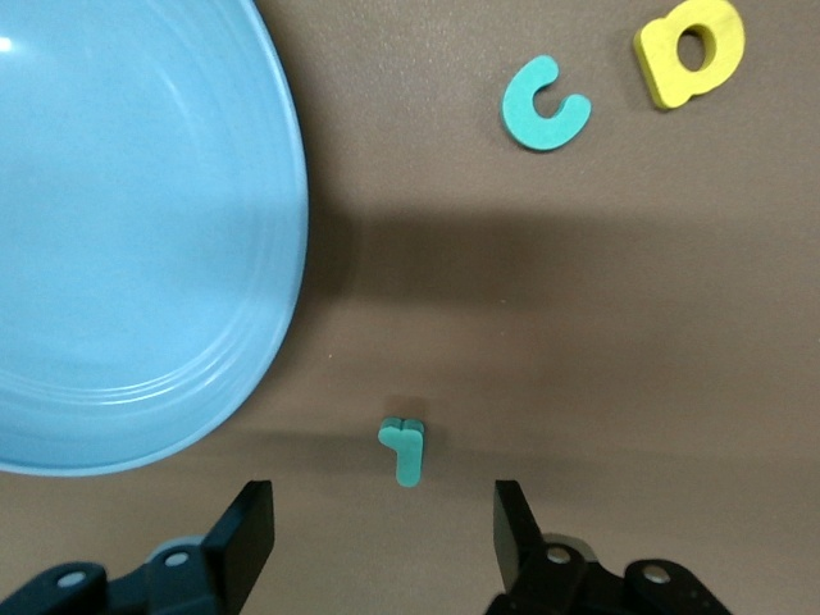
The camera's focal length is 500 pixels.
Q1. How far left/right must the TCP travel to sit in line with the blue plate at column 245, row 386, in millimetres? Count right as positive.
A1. -42

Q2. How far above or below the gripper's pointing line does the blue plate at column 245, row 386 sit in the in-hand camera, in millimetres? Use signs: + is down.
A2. -40

